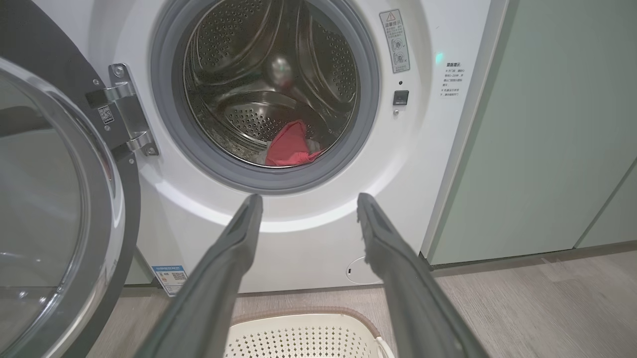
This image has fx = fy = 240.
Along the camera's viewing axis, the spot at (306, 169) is 47 cm out.
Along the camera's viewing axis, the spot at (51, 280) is 24 cm out.
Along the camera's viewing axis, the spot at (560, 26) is 33 cm out.
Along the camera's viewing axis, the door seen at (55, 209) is 25 cm out.
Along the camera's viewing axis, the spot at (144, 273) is 54 cm out.
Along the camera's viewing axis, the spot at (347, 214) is 47 cm out.
